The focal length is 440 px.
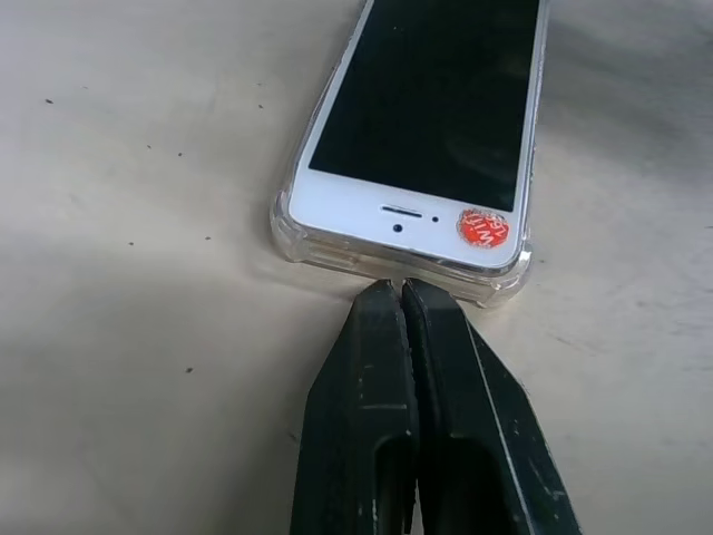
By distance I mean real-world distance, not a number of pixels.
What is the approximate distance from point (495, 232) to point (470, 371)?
0.147 feet

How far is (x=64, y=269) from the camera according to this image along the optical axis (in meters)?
0.096

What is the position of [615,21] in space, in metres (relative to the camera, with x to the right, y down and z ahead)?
(0.105, -0.101, 0.176)

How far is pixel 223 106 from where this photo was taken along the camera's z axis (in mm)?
128

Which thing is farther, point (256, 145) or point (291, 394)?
point (256, 145)

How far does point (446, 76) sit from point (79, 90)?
10.6cm

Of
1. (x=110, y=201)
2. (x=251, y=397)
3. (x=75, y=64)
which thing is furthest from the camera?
(x=75, y=64)

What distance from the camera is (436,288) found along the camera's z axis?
96 mm

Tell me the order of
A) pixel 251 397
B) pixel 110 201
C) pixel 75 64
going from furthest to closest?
pixel 75 64, pixel 110 201, pixel 251 397

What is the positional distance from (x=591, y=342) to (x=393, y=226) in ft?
0.171

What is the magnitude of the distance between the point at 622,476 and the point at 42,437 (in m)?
0.109

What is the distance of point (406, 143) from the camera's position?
113 mm

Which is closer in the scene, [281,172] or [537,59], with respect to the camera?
[281,172]

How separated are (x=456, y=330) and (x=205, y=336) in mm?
51

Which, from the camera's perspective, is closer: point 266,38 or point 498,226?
point 498,226

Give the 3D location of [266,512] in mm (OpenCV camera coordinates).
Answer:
(-16, 42, 75)

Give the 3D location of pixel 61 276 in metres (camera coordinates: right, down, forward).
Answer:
(-0.065, 0.002, 0.095)

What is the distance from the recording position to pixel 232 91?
131mm

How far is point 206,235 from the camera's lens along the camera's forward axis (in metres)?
0.105

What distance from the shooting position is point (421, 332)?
0.247 feet

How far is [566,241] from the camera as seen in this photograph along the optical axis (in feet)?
0.373

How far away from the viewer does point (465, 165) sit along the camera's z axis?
4.37 inches

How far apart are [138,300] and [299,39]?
103 millimetres
